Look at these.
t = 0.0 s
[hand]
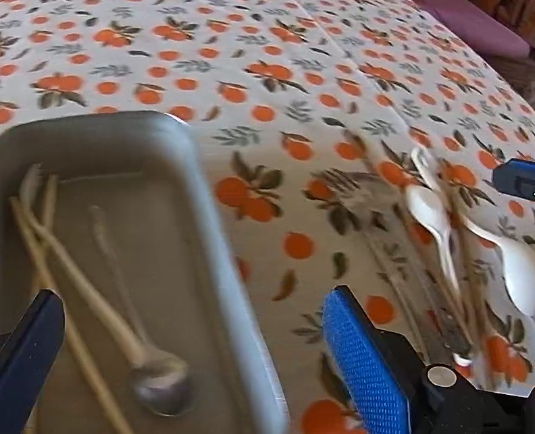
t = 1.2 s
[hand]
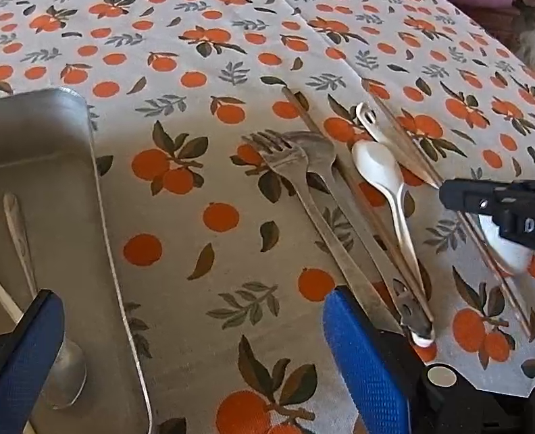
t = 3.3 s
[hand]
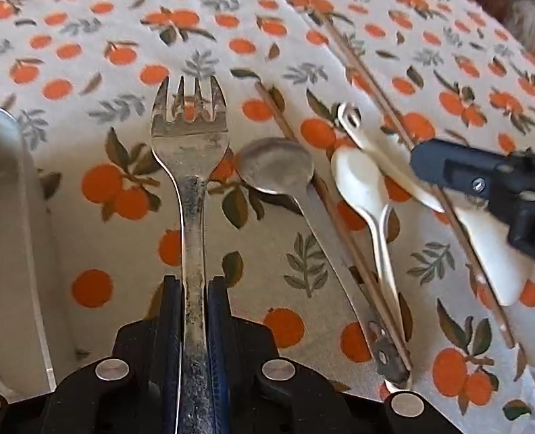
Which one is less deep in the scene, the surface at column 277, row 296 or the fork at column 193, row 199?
The fork at column 193, row 199

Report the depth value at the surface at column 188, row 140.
140 mm

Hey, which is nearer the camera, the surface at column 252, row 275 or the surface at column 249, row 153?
The surface at column 252, row 275

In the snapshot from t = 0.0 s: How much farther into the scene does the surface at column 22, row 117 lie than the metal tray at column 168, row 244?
43 mm

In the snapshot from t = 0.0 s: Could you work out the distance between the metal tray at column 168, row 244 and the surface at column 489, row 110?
435 mm

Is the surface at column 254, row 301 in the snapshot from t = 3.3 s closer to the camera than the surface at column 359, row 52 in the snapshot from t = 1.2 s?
Yes

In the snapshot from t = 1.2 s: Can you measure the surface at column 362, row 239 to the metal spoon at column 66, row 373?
178 mm

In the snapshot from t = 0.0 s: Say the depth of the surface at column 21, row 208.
220 mm

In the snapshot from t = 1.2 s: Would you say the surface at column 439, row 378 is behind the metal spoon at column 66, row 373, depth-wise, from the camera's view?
No

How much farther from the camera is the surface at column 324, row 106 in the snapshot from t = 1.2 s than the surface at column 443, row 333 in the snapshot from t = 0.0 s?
69 mm

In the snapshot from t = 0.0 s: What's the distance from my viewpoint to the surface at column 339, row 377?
218 mm

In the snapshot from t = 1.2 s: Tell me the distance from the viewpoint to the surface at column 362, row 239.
245 mm

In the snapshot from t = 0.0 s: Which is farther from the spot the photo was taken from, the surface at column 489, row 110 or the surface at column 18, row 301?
The surface at column 489, row 110

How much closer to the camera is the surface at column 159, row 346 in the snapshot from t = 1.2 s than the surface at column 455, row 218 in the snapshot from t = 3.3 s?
63 mm

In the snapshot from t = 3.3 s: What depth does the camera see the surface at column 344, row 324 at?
206 mm

